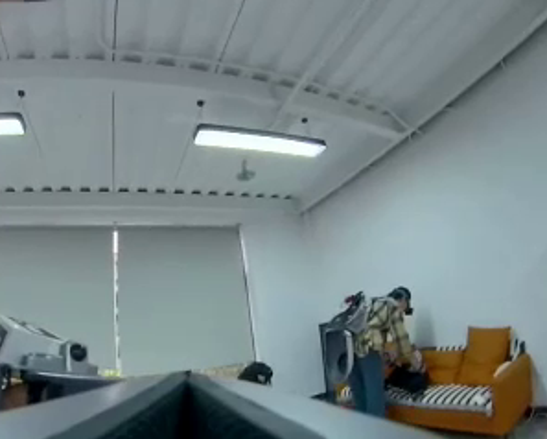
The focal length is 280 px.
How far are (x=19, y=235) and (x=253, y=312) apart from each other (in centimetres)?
319.9

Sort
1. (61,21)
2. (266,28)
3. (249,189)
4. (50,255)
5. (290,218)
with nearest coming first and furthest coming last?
1. (61,21)
2. (266,28)
3. (50,255)
4. (249,189)
5. (290,218)

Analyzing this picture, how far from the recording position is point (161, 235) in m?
3.380

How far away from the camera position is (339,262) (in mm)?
3744

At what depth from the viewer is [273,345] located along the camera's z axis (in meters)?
3.496

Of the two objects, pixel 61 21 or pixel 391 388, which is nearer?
pixel 61 21

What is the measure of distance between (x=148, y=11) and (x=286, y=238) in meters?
3.341

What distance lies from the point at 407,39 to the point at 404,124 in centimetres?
90.2

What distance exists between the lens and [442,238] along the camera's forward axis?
2.609 meters

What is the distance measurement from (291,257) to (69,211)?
3.096 metres

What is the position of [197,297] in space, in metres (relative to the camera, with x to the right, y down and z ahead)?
(-0.920, 0.989, 3.302)

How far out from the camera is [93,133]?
2.038m

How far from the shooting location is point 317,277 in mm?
4081

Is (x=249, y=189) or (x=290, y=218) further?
(x=290, y=218)

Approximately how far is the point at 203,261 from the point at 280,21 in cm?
281.1

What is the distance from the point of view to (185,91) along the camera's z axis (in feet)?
5.702

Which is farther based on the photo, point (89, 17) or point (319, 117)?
point (319, 117)

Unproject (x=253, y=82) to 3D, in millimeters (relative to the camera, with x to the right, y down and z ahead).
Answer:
(-113, -1033, 2017)

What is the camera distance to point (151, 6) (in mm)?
1292

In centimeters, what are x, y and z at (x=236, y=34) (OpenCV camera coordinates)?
(-17.7, -120.5, 164.6)

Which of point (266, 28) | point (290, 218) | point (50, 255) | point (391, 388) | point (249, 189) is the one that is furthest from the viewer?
point (290, 218)

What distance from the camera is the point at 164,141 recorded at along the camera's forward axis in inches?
95.80

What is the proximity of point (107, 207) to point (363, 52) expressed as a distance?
3.014 m
